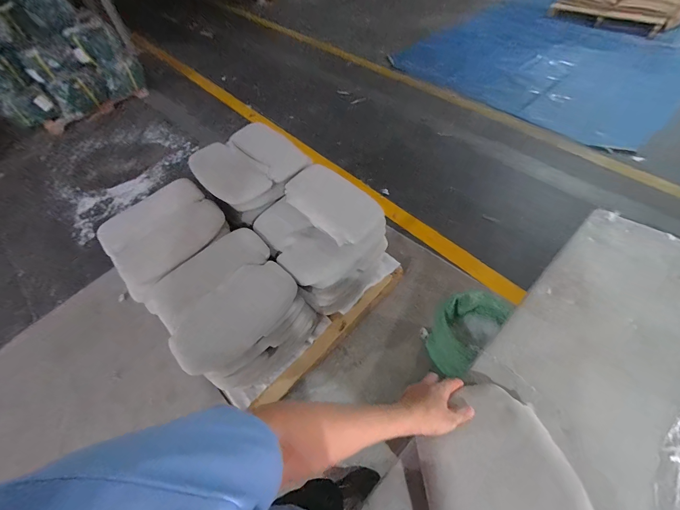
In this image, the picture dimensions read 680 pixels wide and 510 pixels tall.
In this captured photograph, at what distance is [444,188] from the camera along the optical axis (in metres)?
2.203

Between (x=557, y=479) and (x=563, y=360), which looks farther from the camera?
(x=563, y=360)

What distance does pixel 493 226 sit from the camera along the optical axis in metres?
2.047

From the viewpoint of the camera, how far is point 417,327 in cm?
147.7

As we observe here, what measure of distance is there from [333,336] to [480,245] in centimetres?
126.3

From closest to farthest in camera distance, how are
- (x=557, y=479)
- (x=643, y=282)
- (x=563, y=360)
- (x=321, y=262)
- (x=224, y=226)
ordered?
(x=557, y=479)
(x=563, y=360)
(x=643, y=282)
(x=321, y=262)
(x=224, y=226)

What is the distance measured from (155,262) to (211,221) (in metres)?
0.269

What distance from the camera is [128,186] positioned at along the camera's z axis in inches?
87.05

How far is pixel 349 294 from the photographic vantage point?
1.438 m

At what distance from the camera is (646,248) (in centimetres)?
78.6

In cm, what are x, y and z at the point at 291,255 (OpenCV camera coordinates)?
(-19.2, -0.1, 124.3)

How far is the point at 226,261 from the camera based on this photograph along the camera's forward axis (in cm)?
131.6

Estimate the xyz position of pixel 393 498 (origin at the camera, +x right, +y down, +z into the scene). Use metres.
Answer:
(0.092, 0.421, 0.543)

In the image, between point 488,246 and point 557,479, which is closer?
point 557,479

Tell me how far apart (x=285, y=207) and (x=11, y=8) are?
1.986 meters

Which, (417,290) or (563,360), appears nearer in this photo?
(563,360)

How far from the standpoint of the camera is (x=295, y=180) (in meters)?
1.401

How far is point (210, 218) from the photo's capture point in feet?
4.447

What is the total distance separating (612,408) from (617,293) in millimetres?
280

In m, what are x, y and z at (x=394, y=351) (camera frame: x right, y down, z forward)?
(0.251, 0.448, 1.462)

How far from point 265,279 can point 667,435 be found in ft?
3.534

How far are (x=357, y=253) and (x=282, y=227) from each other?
344mm

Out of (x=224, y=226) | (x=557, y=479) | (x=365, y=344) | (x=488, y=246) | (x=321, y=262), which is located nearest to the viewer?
(x=557, y=479)
